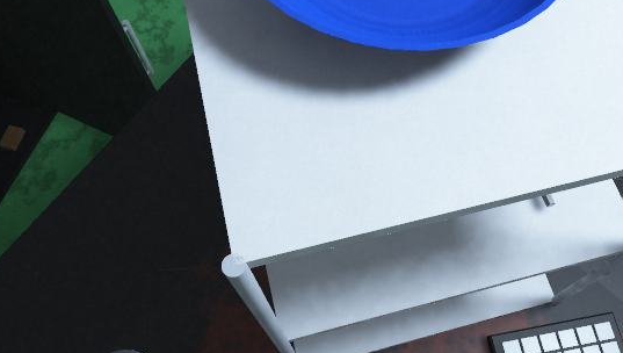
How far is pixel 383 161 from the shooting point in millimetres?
222

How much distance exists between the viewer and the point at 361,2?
251mm

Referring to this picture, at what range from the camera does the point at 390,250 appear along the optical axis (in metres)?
0.395

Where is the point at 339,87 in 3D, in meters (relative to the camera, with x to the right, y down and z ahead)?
(0.012, -0.037, 0.237)

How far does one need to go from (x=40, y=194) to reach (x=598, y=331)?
1.309m

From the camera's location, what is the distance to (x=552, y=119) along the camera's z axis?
0.227 m

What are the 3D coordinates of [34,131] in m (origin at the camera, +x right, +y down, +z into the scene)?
(-0.691, -0.112, 1.499)

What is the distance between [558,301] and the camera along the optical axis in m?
0.540

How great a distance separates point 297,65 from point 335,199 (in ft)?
0.208

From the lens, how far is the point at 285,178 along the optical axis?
0.221 metres

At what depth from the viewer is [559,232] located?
0.394 m

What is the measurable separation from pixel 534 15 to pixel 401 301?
22.4 cm

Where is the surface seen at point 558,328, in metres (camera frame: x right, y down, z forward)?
(0.244, 0.149, 0.536)

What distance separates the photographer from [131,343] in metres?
0.567

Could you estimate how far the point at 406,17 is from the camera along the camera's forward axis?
0.807ft
